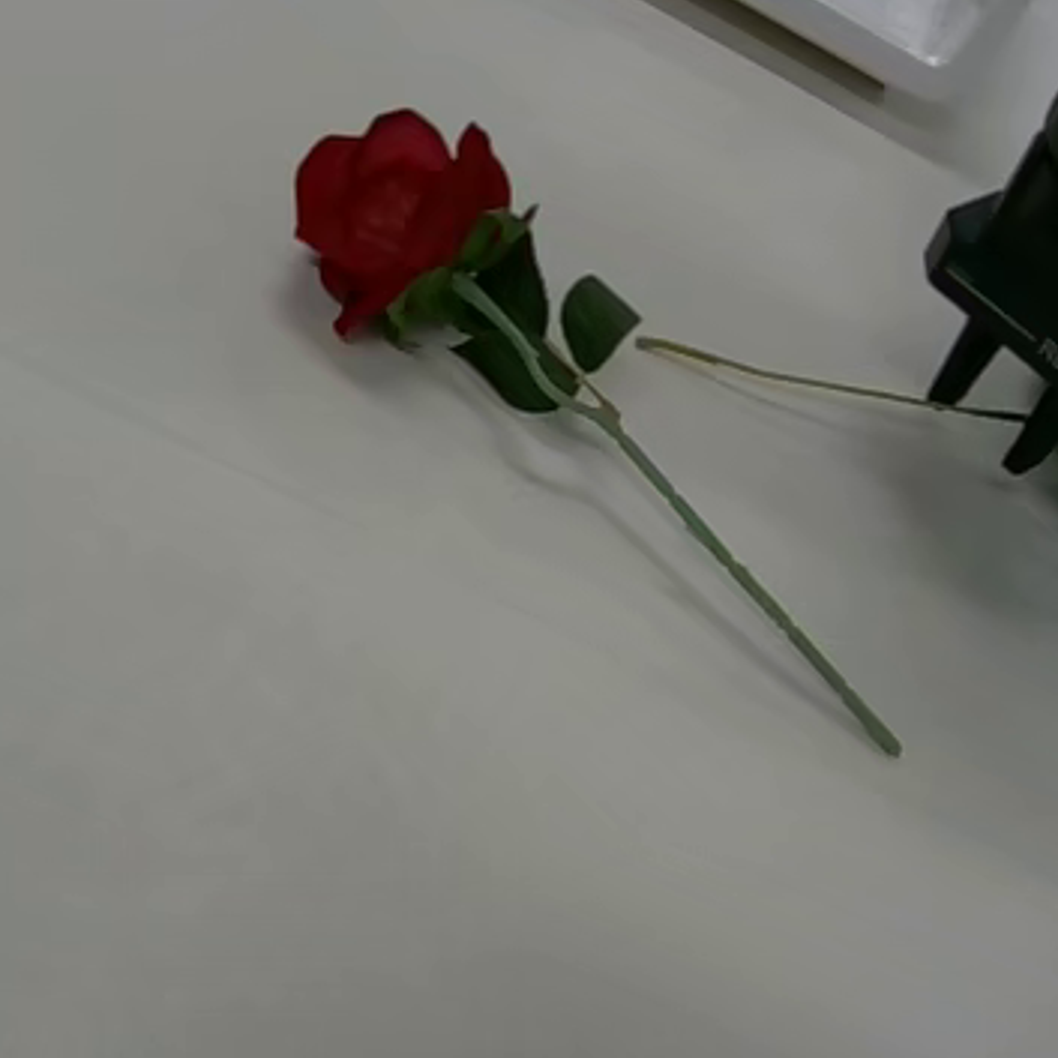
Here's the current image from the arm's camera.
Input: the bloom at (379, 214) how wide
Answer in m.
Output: 0.054
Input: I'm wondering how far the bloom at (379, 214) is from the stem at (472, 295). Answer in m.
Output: 0.046
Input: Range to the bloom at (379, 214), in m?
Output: 0.429
